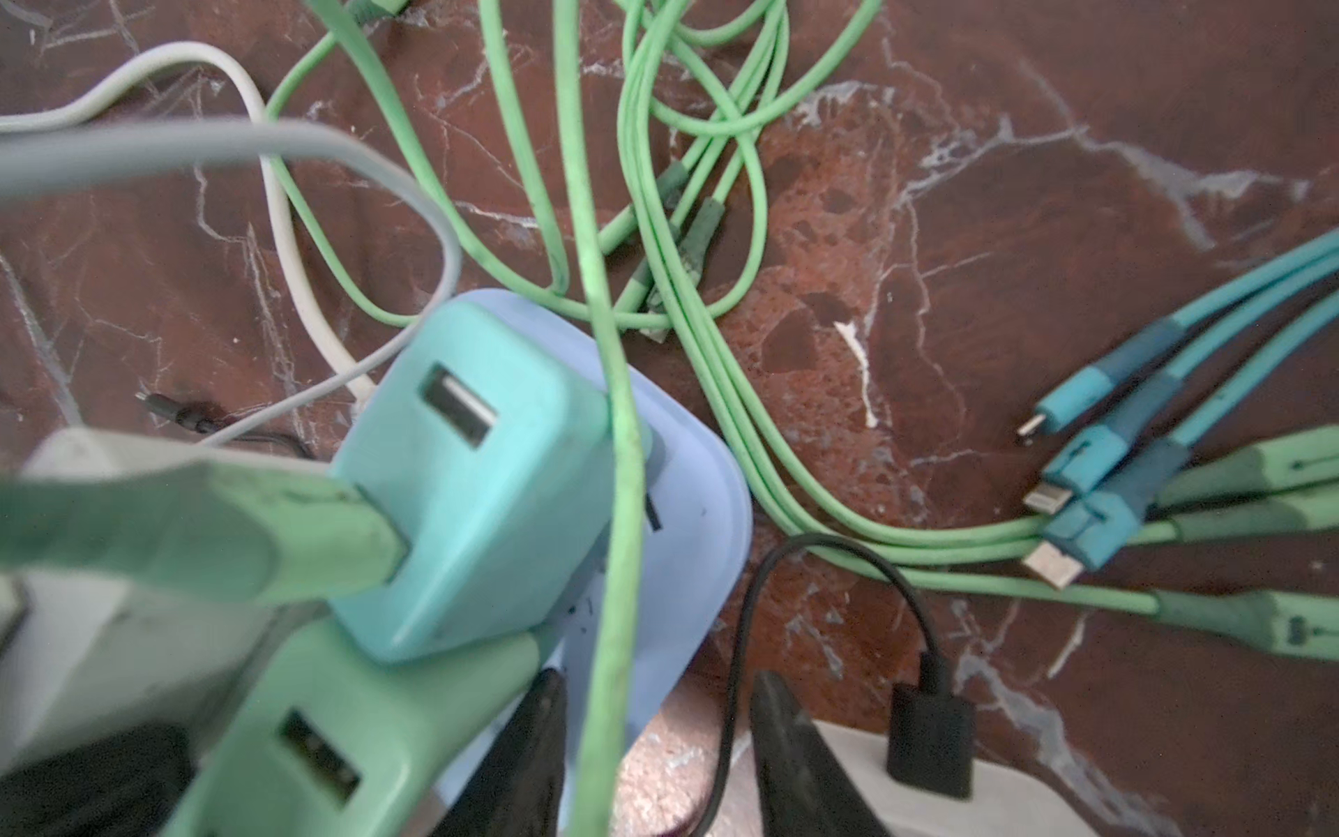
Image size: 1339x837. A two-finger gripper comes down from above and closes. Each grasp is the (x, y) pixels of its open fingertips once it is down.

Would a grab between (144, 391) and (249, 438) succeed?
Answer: Yes

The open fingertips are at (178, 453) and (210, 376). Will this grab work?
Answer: Yes

